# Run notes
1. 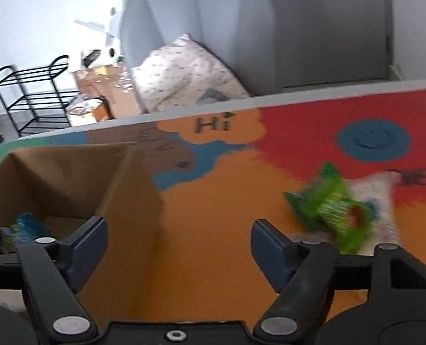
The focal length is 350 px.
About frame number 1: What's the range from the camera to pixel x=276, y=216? ~34.5 centimeters
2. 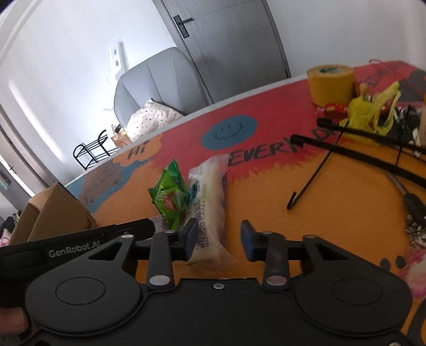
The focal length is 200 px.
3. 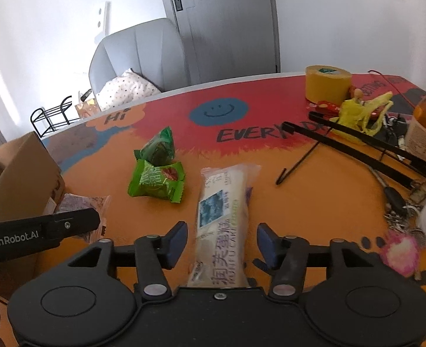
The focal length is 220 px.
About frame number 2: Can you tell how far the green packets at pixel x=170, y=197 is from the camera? ~19.4 centimeters
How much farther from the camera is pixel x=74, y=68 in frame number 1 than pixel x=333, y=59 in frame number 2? 100.3 centimeters
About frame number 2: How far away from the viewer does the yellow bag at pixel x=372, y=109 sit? ~17.1 centimeters
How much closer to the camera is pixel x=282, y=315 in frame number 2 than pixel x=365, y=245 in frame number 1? 22.4 centimeters
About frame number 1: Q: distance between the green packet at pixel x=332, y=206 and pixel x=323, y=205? ~1.0 centimeters
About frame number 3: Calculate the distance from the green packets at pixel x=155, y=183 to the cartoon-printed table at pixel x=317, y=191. ~16.2 centimeters
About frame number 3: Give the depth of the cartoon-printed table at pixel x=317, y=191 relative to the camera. ~20.0 centimeters
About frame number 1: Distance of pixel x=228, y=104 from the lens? ~54.0 centimeters
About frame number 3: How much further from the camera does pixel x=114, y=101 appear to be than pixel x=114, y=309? ~78.4 centimeters
